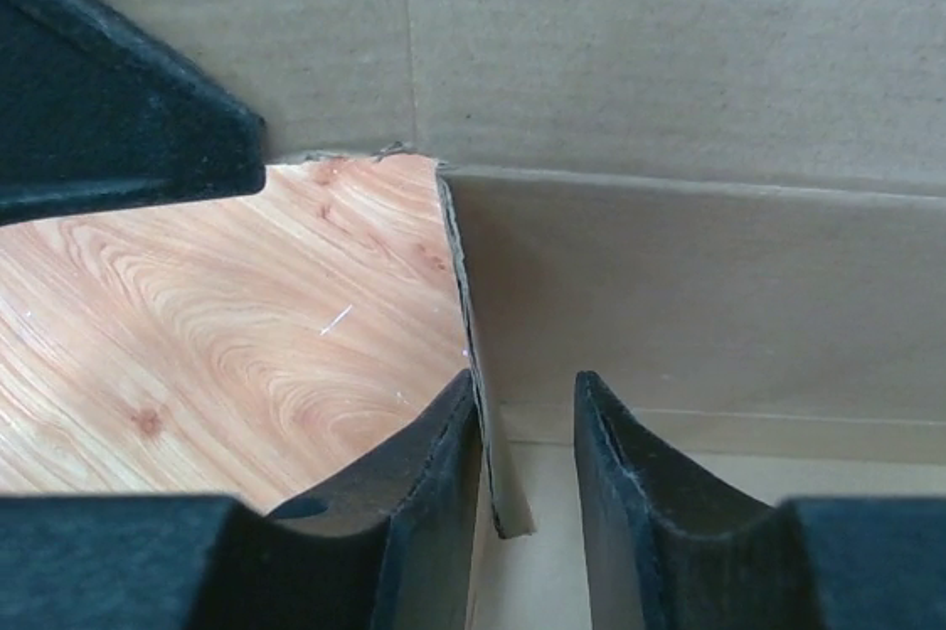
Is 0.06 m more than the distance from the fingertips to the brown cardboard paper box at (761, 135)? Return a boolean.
false
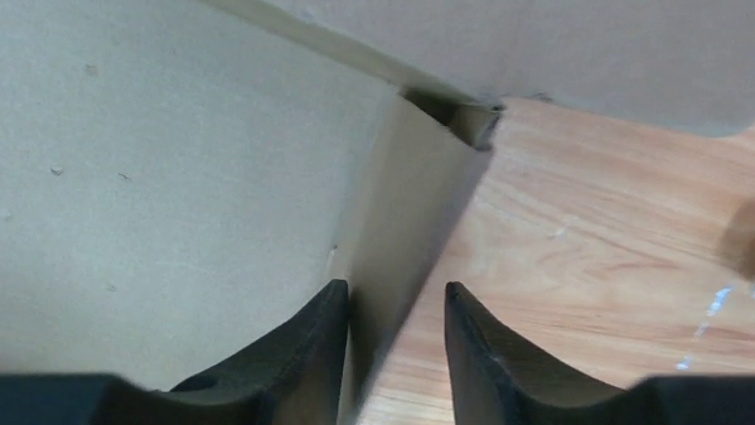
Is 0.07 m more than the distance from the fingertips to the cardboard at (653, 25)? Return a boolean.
false
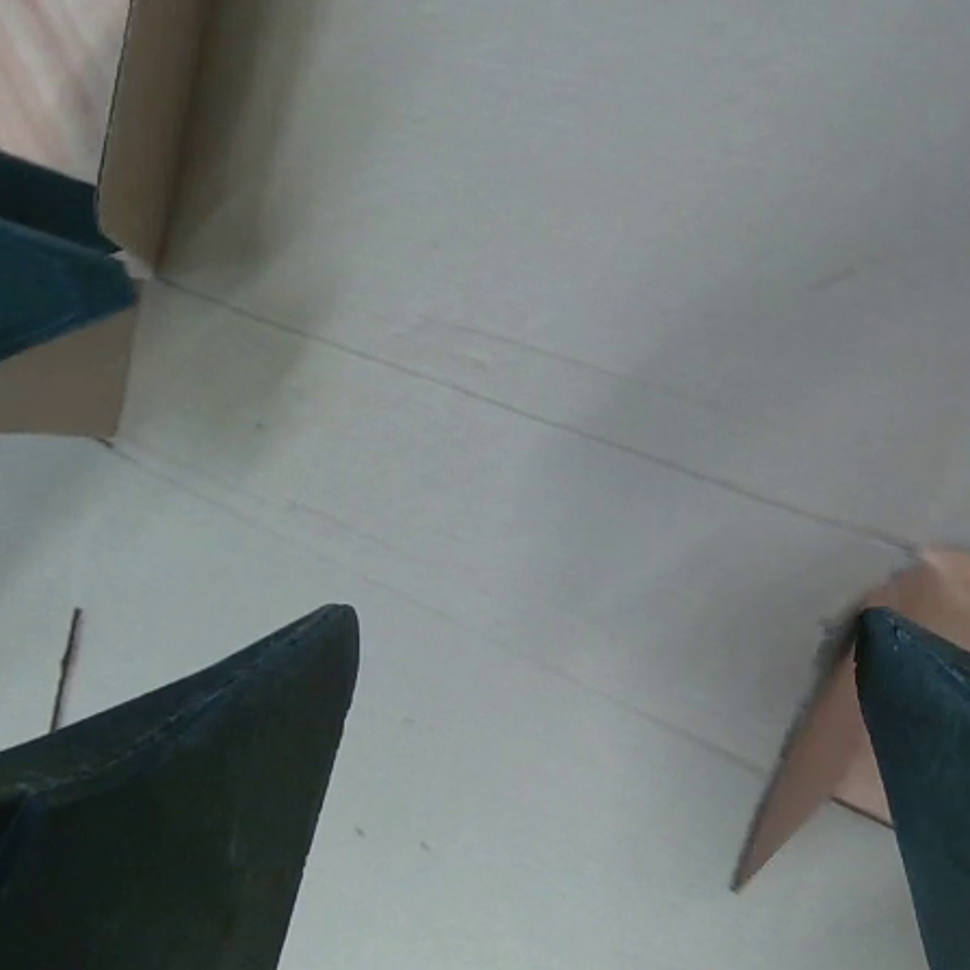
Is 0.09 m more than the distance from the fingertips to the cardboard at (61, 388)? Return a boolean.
false
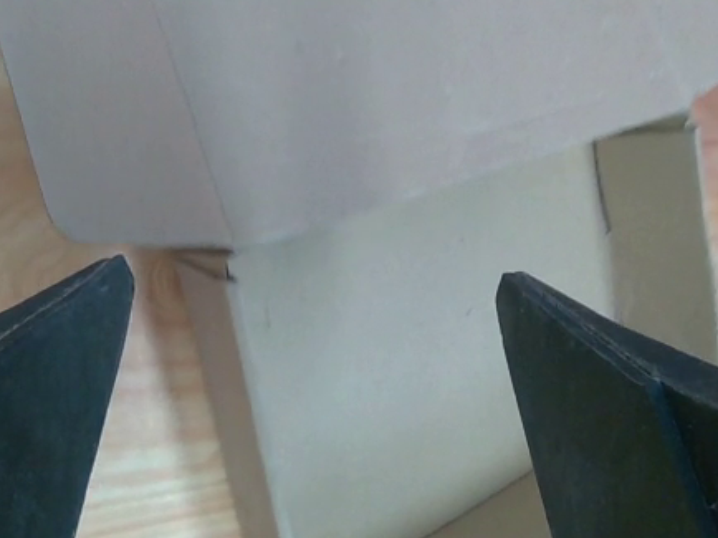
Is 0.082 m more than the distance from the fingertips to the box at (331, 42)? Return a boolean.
false
